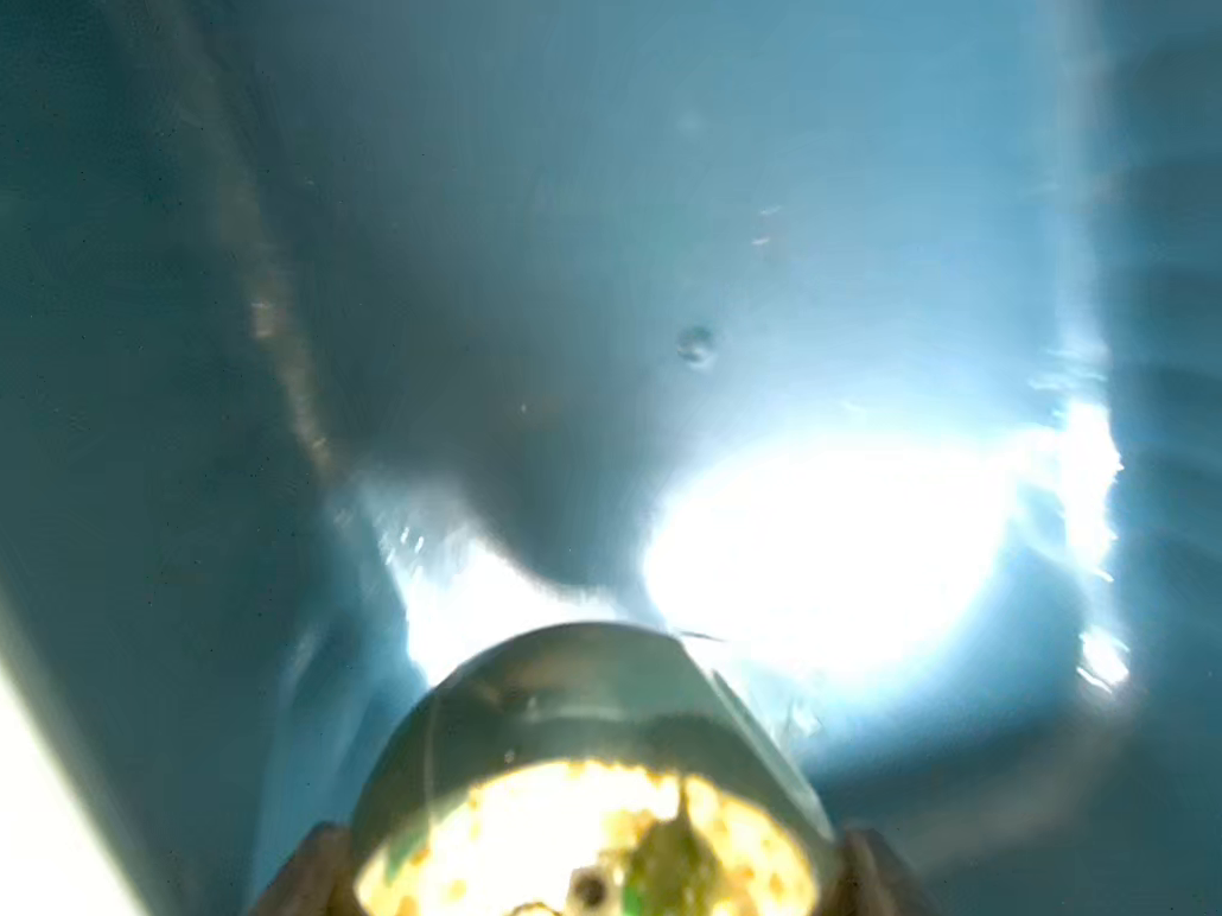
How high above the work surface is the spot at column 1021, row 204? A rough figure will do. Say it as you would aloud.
zero centimetres
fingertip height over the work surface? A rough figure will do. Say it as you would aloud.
six centimetres
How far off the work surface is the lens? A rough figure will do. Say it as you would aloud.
fourteen centimetres
